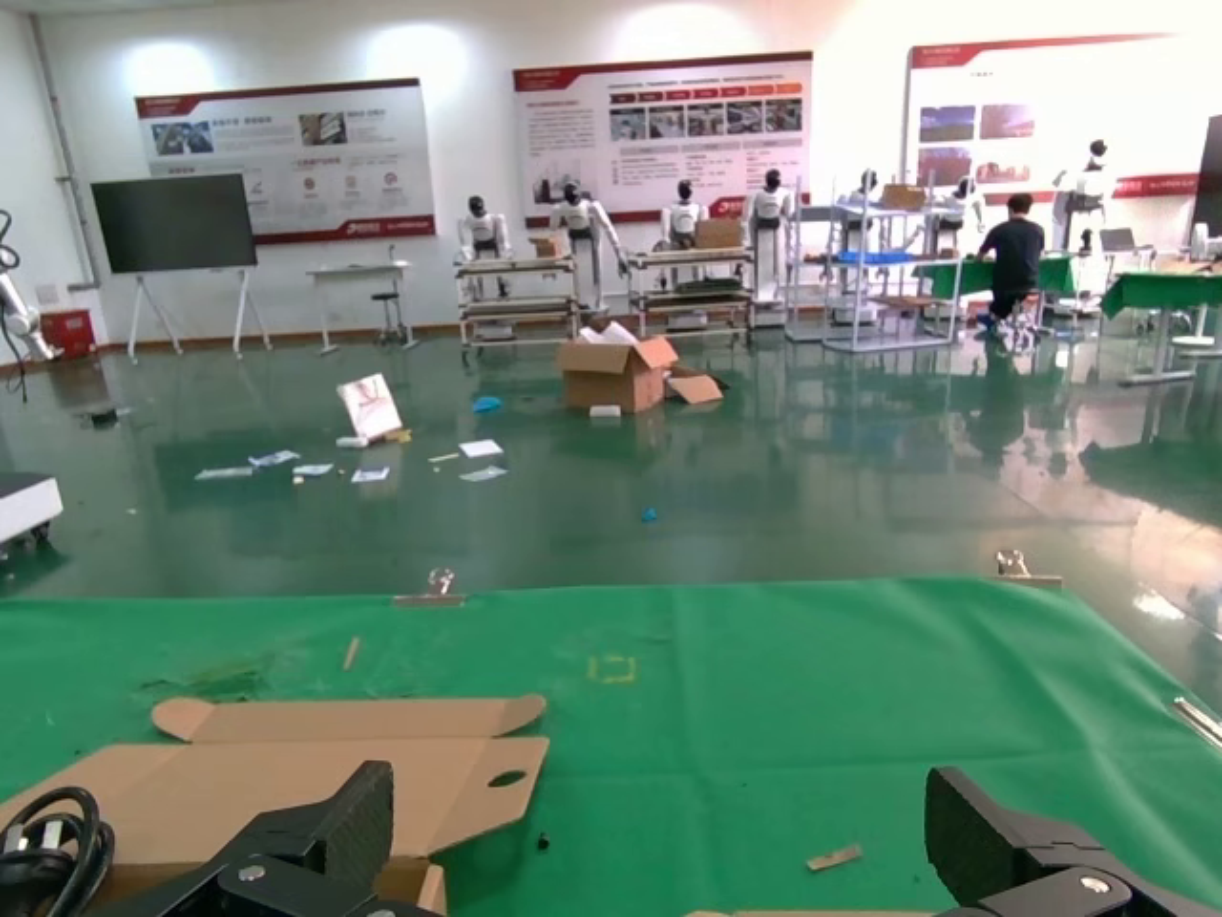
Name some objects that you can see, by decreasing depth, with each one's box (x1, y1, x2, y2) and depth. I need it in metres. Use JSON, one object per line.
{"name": "white humanoid robot", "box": [458, 195, 514, 300], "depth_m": 6.757}
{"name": "wall poster board", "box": [514, 52, 811, 225], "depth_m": 6.684}
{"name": "wall poster board", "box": [136, 78, 435, 245], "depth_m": 6.670}
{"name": "white humanoid robot", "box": [550, 181, 628, 311], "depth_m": 6.613}
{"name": "black display screen", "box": [92, 174, 258, 273], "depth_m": 6.612}
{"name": "white humanoid robot", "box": [661, 180, 710, 287], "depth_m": 6.560}
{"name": "metal cart", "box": [454, 256, 579, 363], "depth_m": 6.553}
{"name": "red box", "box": [42, 309, 95, 359], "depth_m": 6.537}
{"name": "white humanoid robot", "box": [743, 168, 792, 306], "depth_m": 6.478}
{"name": "wall poster board", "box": [905, 34, 1222, 204], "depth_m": 6.340}
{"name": "metal cart", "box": [628, 246, 754, 338], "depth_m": 6.285}
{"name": "white humanoid robot", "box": [934, 176, 985, 254], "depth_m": 6.195}
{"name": "white humanoid robot", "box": [1050, 139, 1115, 315], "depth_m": 5.910}
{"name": "flattened cardboard box", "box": [558, 336, 678, 413], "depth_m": 4.124}
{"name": "white paper sheet", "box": [460, 439, 502, 458], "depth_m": 3.841}
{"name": "white humanoid robot", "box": [0, 210, 57, 361], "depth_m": 2.559}
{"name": "open cardboard box", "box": [0, 695, 548, 915], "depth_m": 0.483}

